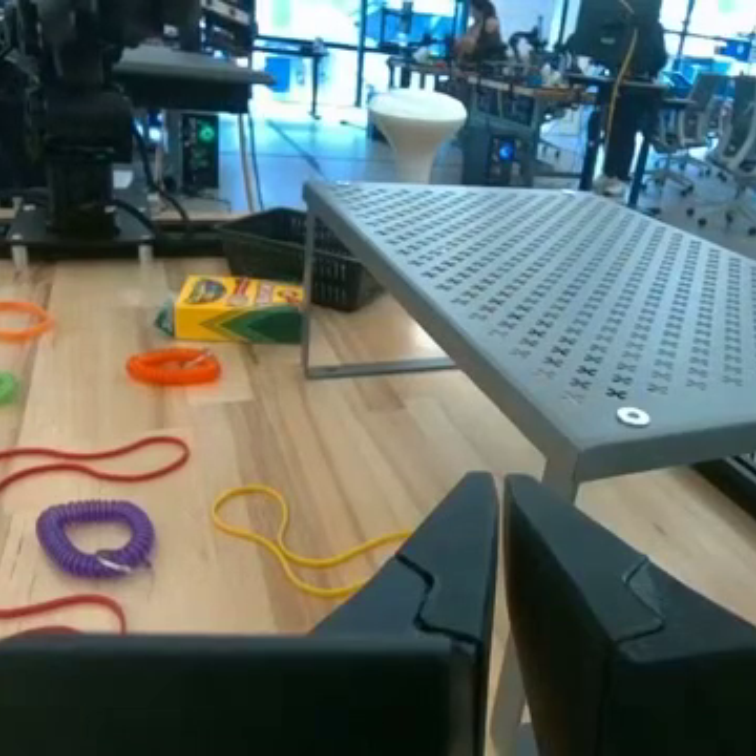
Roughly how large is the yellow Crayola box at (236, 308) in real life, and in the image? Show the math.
Actual size ~ 9.5 cm
Endpoints: (173, 306), (301, 312)
Size in pixels = sqrt((301 - 173)**2 + (312 - 306)**2) = 128 px
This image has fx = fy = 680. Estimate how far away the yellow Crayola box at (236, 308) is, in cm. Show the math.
Distance = focal length * actual size / size in pixels = 680 * 9.5 / 128 = 50.5 cm
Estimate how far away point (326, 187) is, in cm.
42.2
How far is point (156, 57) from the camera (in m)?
1.070
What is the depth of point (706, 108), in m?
4.191
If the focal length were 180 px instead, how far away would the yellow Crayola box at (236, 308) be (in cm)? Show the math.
Distance = focal length * actual size / size in pixels = 180 * 9.5 / 128 = 13.4 cm
